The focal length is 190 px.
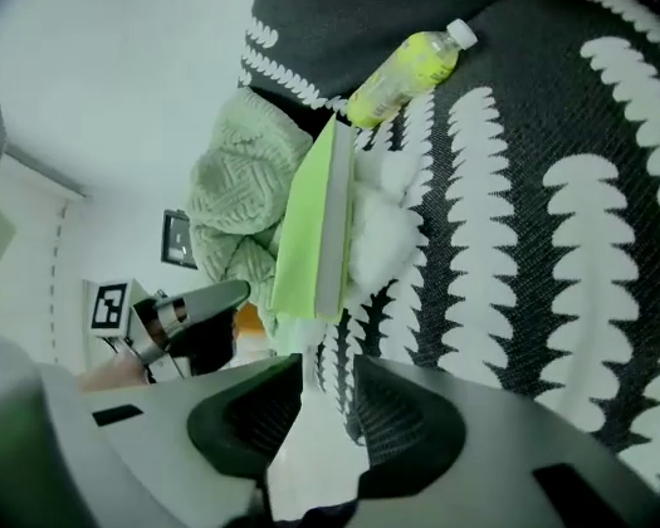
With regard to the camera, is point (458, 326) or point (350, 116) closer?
point (458, 326)

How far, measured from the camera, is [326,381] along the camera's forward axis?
0.255 meters

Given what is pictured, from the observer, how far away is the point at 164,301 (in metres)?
0.164

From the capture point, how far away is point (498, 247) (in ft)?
0.312

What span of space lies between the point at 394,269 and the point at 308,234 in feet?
0.291

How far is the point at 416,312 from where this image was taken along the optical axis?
14.2 centimetres

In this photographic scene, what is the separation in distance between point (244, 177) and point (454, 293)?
37.5 cm

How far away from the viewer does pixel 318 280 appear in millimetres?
155

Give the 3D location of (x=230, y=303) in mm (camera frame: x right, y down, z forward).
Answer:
(-112, 45, 198)

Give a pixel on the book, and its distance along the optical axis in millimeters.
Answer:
(313,224), 181 millimeters

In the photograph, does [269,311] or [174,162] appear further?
[174,162]

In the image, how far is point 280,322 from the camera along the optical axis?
1.322 feet

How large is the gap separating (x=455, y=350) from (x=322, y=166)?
8.15 inches

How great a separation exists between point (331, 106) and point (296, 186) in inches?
8.51

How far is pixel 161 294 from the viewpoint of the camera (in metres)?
0.201

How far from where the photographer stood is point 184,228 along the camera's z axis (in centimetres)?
102.7

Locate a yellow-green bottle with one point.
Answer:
(405,71)

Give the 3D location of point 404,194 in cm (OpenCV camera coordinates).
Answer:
(7.2, -6.7, 17.2)

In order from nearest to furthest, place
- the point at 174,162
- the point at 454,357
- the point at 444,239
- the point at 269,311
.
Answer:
1. the point at 454,357
2. the point at 444,239
3. the point at 269,311
4. the point at 174,162
